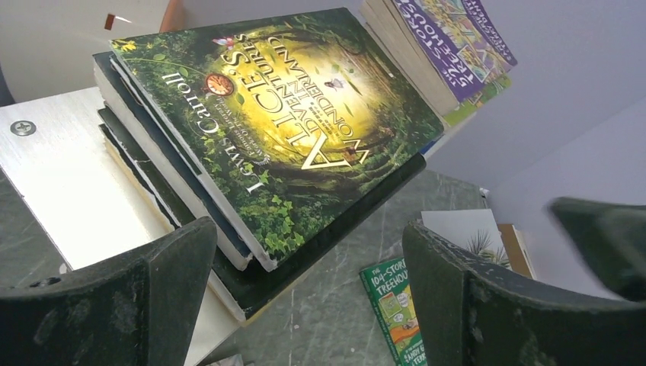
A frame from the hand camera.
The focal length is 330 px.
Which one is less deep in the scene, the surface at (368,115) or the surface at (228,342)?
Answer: The surface at (368,115) is closer to the camera.
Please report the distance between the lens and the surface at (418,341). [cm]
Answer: 61.8 cm, roughly.
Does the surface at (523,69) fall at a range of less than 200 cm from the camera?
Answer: yes
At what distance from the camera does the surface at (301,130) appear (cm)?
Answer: It's roughly 21.3 cm from the lens.
